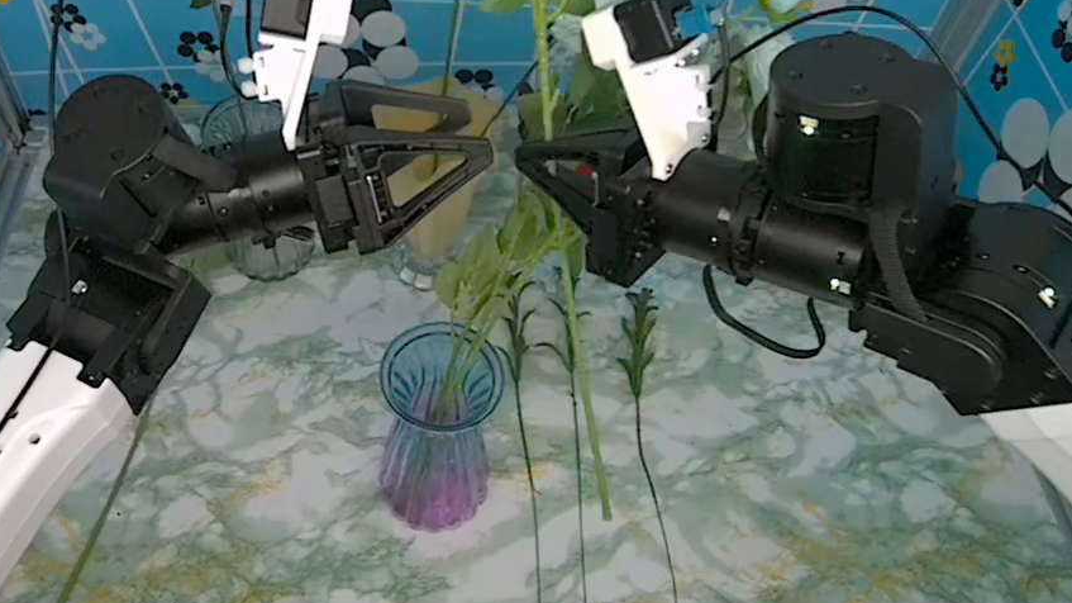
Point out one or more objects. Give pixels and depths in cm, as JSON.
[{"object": "clear ribbed glass vase", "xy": [252, 123], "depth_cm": 97.1}, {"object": "yellow beige vase", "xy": [443, 234], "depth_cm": 96.0}, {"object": "purple tinted glass vase", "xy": [441, 383], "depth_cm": 77.9}]
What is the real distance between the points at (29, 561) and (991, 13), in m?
1.201
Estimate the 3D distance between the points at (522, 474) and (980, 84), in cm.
73.0
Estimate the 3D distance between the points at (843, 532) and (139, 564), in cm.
66.8
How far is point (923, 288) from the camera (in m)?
0.379
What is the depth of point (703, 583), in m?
0.861
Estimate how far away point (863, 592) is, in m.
0.852
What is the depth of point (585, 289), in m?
1.054
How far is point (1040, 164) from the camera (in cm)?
101.0
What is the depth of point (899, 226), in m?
0.387
